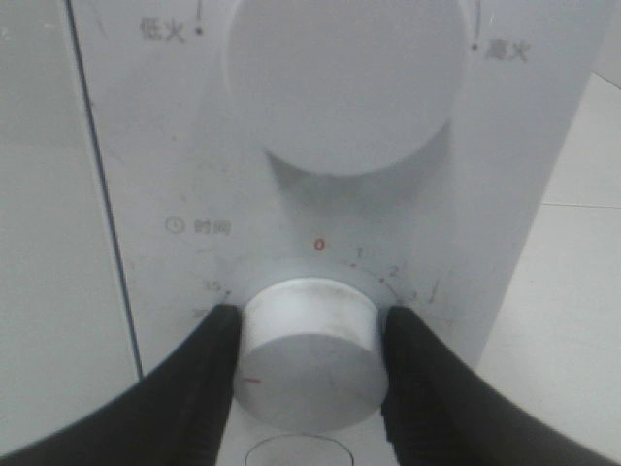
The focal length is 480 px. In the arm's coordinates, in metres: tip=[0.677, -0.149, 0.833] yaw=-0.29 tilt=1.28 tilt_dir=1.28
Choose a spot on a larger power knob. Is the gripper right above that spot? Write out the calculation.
Larger power knob: at (340, 79)
Spot straight below the gripper: (311, 341)
Gap right in the picture ≈ 0.003 m
Gap up in the picture ≈ -0.007 m (as if seen from straight overhead; perspective puts the point's pixel above the landing spot)
Picture right, in the arm's axes = (cos(yaw), sin(yaw)) = (cos(-0.29), sin(-0.29)) = (0.958, -0.286)
Picture up, in the arm's axes = (-sin(yaw), cos(yaw)) = (0.286, 0.958)
Move = gap right · picture right + gap up · picture up = 0.003 · (0.958, -0.286) + (-0.007) · (0.286, 0.958) = (0.001, -0.008) m
Target = tip + move = (0.677, -0.149) + (0.001, -0.008) = (0.678, -0.157) m
Distance to move = √(0.001² + (-0.008)²) = 0.008 m
Lined up (within 0.02 m)? 0.008 < 0.02, so yes
